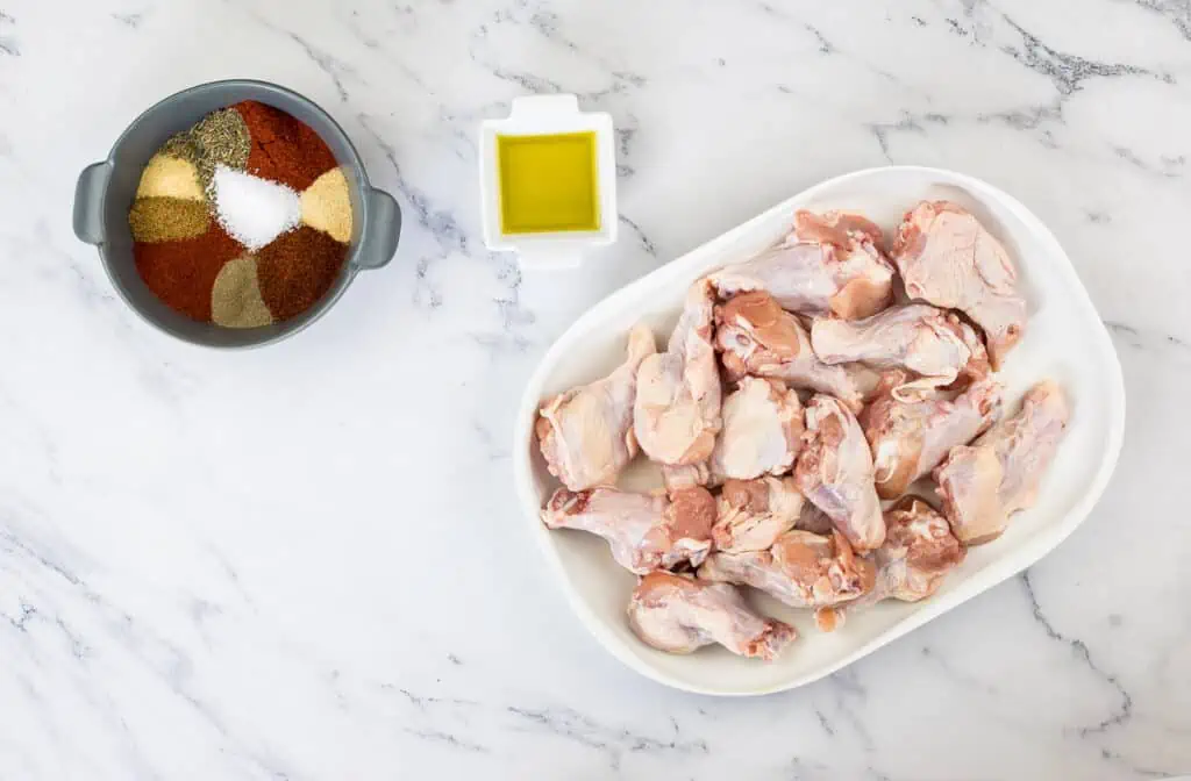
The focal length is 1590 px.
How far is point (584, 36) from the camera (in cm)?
86.0
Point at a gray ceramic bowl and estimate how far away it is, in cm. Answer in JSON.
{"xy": [125, 179], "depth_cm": 80.1}
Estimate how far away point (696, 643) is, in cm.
81.0
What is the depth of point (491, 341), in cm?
85.5
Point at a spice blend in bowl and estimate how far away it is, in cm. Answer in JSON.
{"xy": [241, 219], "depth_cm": 80.7}
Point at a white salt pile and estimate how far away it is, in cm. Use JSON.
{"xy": [254, 207], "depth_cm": 80.7}
